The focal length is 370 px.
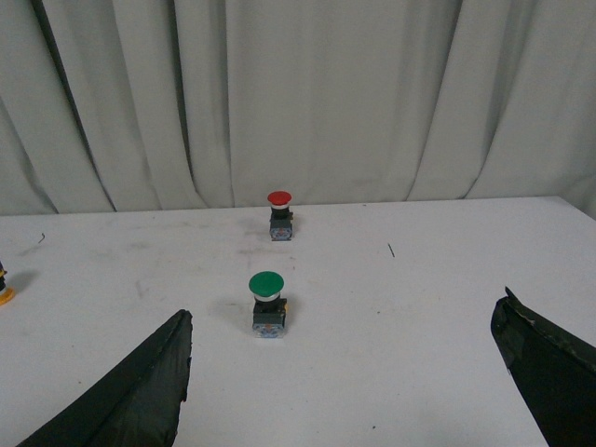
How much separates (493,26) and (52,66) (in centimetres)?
65.4

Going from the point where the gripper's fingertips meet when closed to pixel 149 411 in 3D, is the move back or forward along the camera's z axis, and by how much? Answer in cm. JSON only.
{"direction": "back", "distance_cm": 2.3}

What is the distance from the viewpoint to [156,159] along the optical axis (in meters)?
0.626

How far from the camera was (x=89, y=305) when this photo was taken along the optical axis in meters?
0.482

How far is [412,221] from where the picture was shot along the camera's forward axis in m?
0.658

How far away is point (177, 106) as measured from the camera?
1.909 feet

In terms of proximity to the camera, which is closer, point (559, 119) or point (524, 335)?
point (524, 335)

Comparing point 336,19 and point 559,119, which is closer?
point 336,19

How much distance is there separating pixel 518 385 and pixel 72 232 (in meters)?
0.711

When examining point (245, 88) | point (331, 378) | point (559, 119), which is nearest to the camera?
point (331, 378)

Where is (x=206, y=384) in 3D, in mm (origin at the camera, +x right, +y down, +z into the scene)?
(-95, 160, 378)

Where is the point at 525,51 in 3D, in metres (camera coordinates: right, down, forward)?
(0.342, -0.266, 0.553)

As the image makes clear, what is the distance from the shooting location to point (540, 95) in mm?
592

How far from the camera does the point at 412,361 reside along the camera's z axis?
15.66 inches

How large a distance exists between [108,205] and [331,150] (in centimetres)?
42.7

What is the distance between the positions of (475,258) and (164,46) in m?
0.554

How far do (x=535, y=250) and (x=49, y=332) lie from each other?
0.688m

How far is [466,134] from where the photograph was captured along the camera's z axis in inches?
24.66

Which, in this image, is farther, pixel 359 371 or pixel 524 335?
pixel 359 371

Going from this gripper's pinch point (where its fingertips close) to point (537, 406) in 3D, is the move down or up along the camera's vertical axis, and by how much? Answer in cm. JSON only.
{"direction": "down", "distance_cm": 1.9}

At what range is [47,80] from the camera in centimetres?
55.3

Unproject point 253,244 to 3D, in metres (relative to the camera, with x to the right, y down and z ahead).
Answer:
(-0.072, 0.027, 0.601)

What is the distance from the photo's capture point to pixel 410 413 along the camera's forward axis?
347mm

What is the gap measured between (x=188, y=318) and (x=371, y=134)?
1.879 ft

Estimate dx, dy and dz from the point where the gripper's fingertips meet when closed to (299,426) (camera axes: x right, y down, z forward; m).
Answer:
(-0.007, 0.160, 0.238)

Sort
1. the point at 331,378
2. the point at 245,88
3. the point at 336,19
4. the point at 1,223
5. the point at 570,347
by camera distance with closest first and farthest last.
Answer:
the point at 570,347 → the point at 331,378 → the point at 336,19 → the point at 245,88 → the point at 1,223

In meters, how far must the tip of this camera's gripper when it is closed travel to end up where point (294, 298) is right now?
0.395
